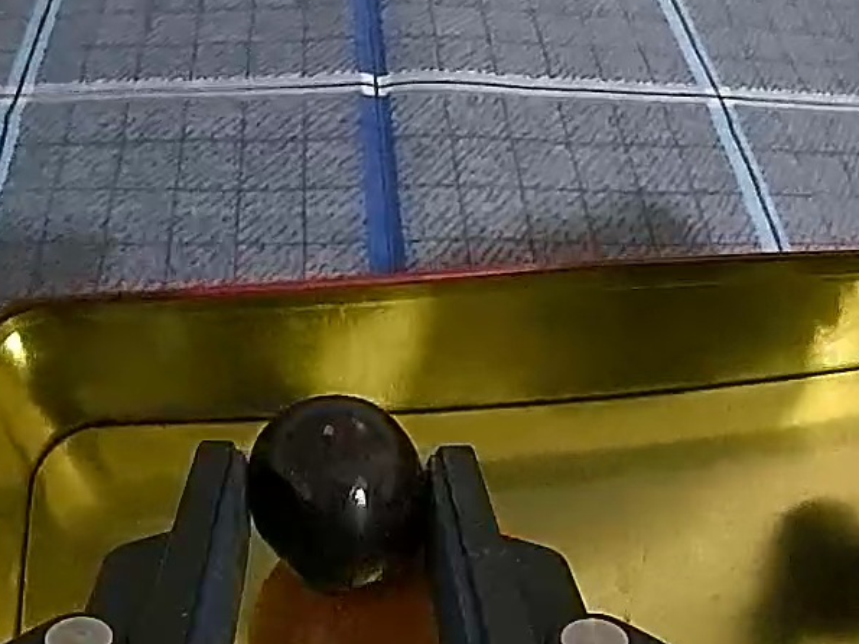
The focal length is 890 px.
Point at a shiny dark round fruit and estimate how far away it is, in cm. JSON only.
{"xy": [338, 497], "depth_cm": 10.9}
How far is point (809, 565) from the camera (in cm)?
15.8
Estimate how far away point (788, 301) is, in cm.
15.7
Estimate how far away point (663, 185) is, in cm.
22.5
